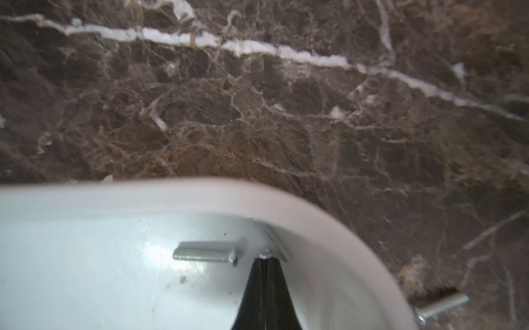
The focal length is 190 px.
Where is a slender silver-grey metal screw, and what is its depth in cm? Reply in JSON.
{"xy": [456, 299], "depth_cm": 10.8}
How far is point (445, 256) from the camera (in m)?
0.110
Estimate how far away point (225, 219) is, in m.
0.100
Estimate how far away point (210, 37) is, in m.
0.094
